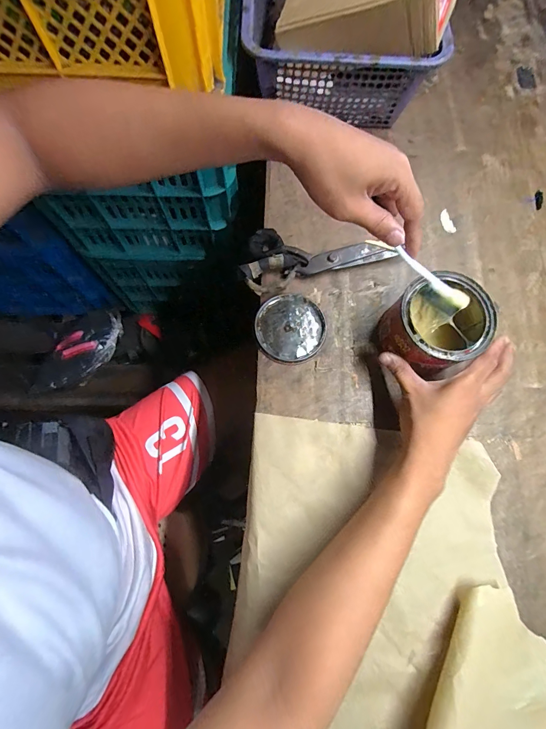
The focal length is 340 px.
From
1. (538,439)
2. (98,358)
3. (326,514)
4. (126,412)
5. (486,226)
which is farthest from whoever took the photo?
(98,358)

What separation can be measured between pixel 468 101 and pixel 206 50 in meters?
0.434

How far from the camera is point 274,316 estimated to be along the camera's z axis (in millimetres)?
446

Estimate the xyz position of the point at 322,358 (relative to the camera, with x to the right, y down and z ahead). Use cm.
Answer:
(6.5, -0.8, 44.2)

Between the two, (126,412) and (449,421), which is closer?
(449,421)

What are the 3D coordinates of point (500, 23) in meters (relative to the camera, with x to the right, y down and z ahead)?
(0.389, -0.584, 0.580)

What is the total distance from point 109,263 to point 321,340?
0.518 metres

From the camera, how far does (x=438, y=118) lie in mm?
542

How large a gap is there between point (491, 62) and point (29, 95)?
0.691 metres

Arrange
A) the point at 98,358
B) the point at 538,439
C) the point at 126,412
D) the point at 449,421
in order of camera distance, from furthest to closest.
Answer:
the point at 98,358 > the point at 126,412 > the point at 538,439 > the point at 449,421

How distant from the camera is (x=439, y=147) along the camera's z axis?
52.6 centimetres

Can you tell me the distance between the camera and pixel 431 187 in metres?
0.506

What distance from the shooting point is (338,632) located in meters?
0.284

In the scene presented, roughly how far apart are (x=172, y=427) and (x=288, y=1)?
0.636 m

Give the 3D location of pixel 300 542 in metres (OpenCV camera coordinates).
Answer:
(0.030, 0.196, 0.374)

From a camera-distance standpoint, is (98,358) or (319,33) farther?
(98,358)

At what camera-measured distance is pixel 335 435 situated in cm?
41.5

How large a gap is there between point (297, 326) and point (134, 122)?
266 millimetres

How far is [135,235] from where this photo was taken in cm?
63.8

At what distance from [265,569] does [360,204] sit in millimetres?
372

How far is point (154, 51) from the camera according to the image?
1.169 feet

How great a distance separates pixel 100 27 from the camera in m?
0.340
